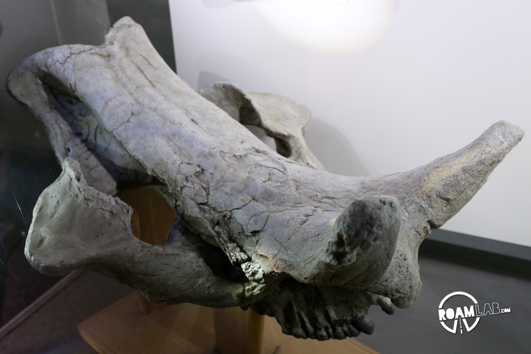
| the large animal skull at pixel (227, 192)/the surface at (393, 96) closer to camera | The large animal skull at pixel (227, 192) |
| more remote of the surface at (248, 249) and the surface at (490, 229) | The surface at (490, 229) |
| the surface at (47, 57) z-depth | 0.97 metres |
